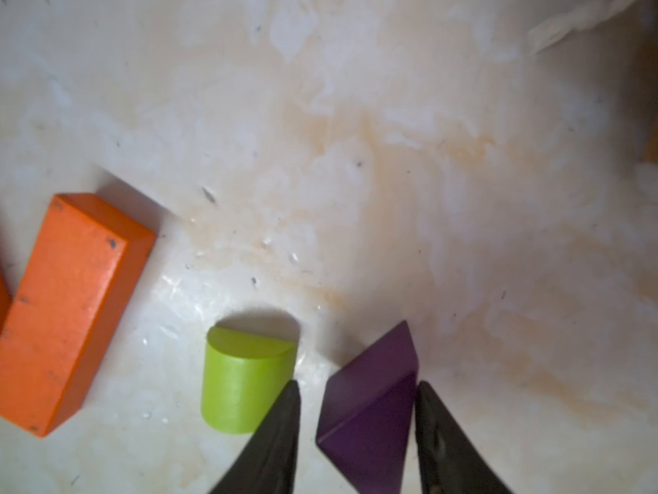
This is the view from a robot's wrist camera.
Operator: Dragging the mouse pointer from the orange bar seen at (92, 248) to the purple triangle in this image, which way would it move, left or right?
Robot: Right.
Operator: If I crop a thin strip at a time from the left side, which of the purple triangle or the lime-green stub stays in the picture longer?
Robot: The purple triangle.
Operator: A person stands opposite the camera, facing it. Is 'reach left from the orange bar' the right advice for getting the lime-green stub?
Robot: Yes.
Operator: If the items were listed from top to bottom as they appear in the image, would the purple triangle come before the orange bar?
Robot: No.
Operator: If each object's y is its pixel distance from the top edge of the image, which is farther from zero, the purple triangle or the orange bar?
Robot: The purple triangle.
